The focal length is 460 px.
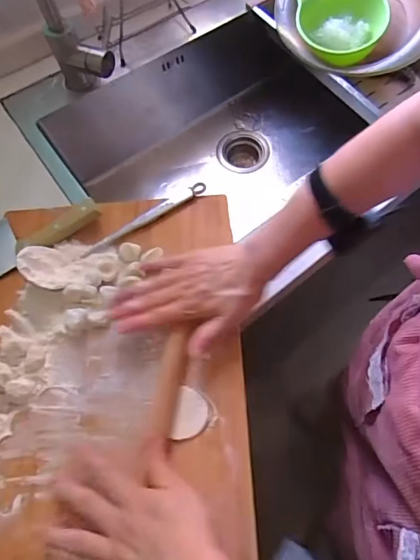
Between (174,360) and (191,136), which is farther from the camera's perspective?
(191,136)

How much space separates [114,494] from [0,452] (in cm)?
14.1

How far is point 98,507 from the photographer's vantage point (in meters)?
0.50

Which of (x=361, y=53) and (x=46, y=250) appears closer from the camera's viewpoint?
(x=46, y=250)

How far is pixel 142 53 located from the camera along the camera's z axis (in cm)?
77.6

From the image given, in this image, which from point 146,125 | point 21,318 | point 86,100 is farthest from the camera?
point 146,125

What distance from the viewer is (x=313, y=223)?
47.2 cm

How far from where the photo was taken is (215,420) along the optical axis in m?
0.54

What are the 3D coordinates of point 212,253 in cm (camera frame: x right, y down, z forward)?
(0.8, -3.8, 55.2)

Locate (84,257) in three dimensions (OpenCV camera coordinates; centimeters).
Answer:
(-15.5, -3.8, 61.7)

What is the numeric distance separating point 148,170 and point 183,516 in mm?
650

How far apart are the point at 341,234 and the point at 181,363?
0.23 metres

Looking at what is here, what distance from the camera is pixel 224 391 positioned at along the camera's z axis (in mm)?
551

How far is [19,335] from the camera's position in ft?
1.96

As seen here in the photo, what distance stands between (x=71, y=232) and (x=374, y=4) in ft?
2.05

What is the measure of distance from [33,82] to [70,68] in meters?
0.09

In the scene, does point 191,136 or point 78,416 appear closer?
point 78,416

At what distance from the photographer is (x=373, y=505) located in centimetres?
53.0

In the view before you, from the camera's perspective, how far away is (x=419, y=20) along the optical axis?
70.5 cm

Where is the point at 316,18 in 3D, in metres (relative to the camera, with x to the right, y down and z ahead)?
(0.190, -0.465, 0.719)

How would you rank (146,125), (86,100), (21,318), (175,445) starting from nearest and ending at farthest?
(175,445) < (21,318) < (86,100) < (146,125)

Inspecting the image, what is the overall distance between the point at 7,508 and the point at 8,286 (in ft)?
0.78

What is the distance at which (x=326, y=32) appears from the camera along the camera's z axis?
0.73 meters
